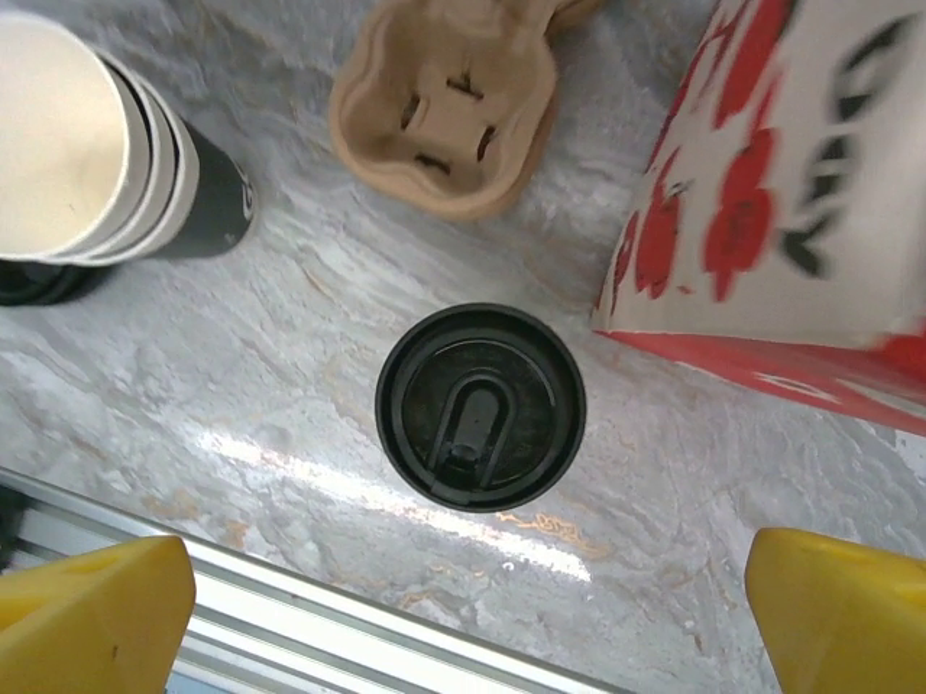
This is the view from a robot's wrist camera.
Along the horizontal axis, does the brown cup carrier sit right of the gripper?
No.
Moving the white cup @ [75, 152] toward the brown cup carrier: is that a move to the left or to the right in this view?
Right.
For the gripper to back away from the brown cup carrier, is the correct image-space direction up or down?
Down.
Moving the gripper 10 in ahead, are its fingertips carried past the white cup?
Yes.
